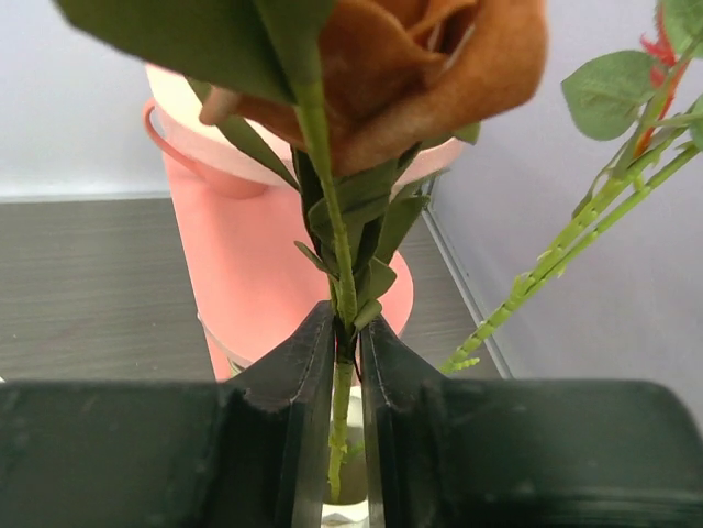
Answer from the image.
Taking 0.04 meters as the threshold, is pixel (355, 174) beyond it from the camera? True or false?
True
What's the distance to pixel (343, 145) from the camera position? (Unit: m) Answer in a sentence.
The estimated depth of pixel (343, 145) from the camera is 0.080 meters.
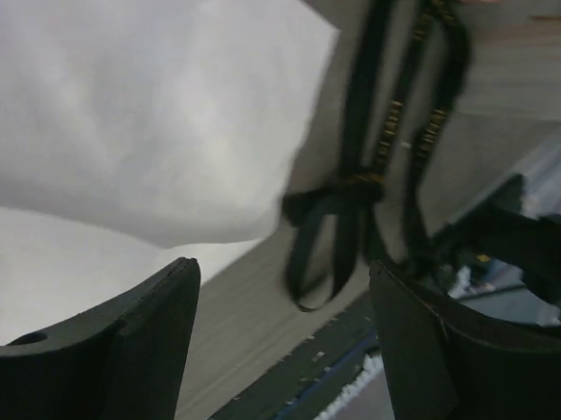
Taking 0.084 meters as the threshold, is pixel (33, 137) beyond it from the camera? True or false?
True
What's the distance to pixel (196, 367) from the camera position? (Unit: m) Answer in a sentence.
The estimated depth of pixel (196, 367) from the camera is 0.302 meters.
